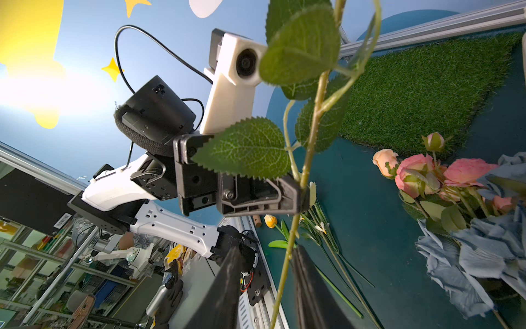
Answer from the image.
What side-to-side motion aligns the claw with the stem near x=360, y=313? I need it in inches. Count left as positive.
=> -6.4
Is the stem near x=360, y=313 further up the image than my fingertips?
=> no
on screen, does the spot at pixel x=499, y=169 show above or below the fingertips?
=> above
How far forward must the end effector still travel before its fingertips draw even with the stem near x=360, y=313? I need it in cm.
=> 10.5
